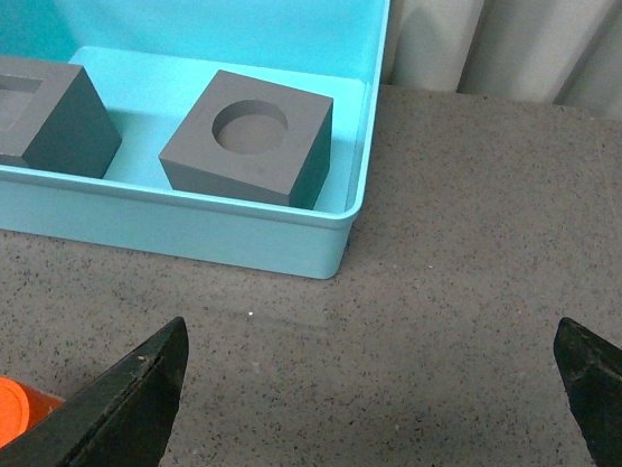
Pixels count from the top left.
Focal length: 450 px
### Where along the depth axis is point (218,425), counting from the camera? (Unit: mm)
277

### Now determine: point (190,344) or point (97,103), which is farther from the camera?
point (97,103)

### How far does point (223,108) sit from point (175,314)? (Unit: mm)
147

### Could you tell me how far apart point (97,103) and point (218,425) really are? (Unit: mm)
257

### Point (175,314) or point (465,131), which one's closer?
point (175,314)

